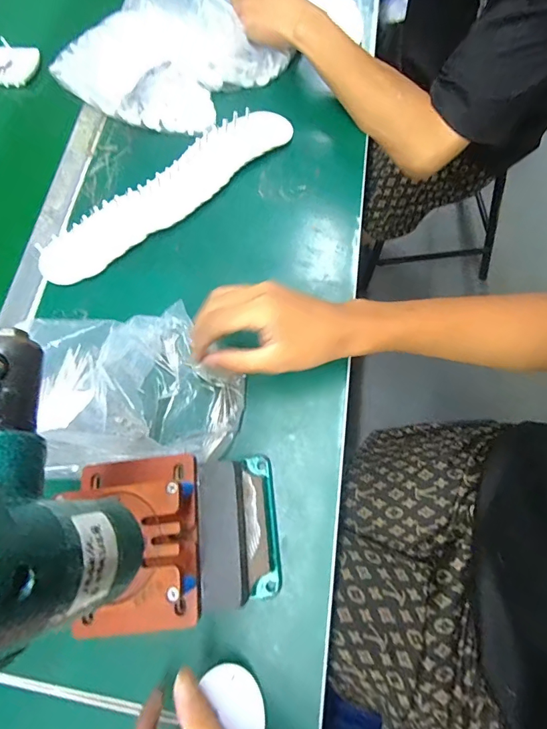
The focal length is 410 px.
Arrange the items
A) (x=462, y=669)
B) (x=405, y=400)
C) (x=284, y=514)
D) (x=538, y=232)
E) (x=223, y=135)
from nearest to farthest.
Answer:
1. (x=284, y=514)
2. (x=462, y=669)
3. (x=223, y=135)
4. (x=405, y=400)
5. (x=538, y=232)

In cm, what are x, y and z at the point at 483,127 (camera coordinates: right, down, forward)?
(23.7, -26.9, 43.8)

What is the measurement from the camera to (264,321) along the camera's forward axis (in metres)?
0.318

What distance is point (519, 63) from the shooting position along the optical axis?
0.384m

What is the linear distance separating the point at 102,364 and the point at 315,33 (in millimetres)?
431

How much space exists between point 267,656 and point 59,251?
0.432 m

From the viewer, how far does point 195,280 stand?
17.34 inches

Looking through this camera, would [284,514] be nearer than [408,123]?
Yes

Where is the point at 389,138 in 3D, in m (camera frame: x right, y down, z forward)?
(0.134, -0.263, 0.453)

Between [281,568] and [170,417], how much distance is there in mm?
165

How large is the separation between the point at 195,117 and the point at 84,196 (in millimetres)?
169

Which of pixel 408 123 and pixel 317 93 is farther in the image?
pixel 317 93

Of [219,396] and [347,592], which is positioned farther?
[347,592]

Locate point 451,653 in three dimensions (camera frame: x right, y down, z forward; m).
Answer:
(0.174, 0.280, 0.413)

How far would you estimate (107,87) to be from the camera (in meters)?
0.508

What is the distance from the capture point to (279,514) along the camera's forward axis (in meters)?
0.361

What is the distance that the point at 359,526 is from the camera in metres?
0.505

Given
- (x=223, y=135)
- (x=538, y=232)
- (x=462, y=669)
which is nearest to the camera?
(x=462, y=669)

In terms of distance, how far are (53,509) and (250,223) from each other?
370 mm

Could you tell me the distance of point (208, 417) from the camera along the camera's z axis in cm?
39.0

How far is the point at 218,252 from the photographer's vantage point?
0.443 metres

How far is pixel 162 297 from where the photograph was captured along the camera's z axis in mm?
441

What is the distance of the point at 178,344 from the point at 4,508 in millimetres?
289
